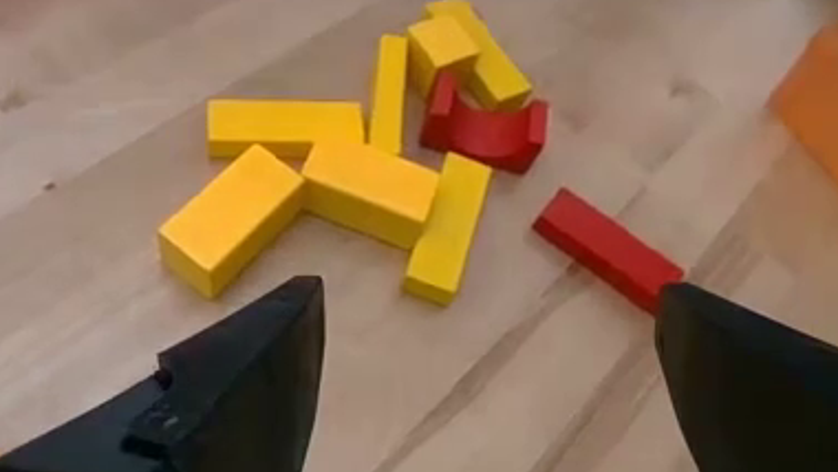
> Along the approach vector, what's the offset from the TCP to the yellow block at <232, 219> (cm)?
18.4
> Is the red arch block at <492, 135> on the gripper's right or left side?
right
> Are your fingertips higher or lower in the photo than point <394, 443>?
higher
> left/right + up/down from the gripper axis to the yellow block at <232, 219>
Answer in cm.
9.1 to the left, 5.8 down
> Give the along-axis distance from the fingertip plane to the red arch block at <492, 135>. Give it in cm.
27.1
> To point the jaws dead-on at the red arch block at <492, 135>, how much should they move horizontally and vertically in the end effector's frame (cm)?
2.6 to the right, 4.5 down
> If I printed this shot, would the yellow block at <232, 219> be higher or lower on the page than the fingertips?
higher
